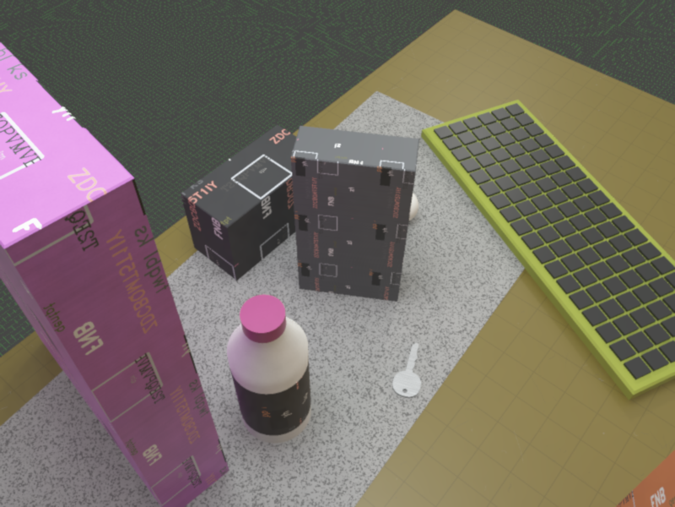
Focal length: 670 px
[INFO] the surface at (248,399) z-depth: 48.2 centimetres
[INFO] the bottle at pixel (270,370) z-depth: 45.2 centimetres
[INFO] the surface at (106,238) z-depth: 27.7 centimetres
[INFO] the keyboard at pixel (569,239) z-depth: 64.7 centimetres
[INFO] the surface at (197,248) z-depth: 65.1 centimetres
